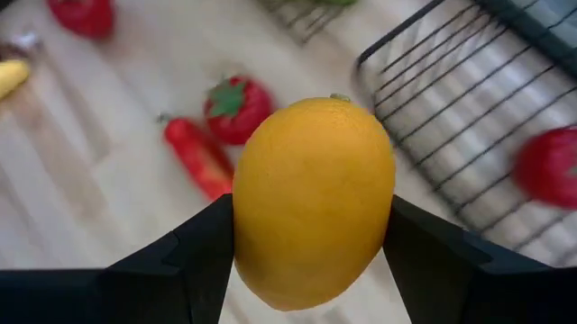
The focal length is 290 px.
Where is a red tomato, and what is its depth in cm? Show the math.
Pixel: (545, 162)
Opposite edges: (544, 132), (544, 202)
Span in pixels = 202 - 132 = 70 px
Actual span: about 5.6 cm
Depth = focal length * actual span / span in pixels = 290 * 5.6 / 70 = 23.2 cm
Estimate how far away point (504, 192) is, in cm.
27.3
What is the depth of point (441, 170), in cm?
28.5
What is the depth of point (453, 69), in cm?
30.1
